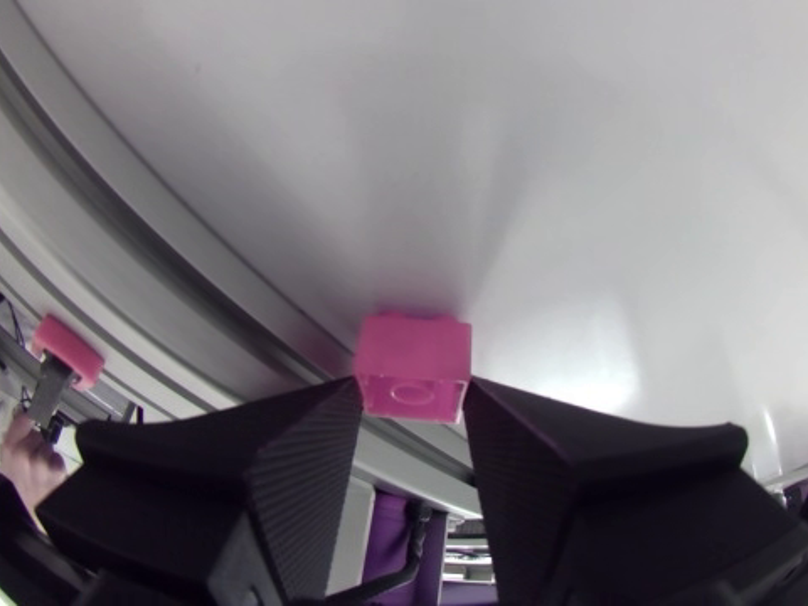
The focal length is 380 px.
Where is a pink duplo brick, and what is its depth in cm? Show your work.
Location: (413, 361)
Opposite edges: (354, 363), (470, 371)
Size in pixels = √((470 - 354)² + (371 - 363)²) = 116 px
True size ≈ 2.9 cm
Distance from the camera = focal length × true size / size in pixels = 380 × 2.9 / 116 = 9.5 cm
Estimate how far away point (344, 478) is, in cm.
8.8
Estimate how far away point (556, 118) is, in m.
0.067
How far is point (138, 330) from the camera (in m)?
0.073
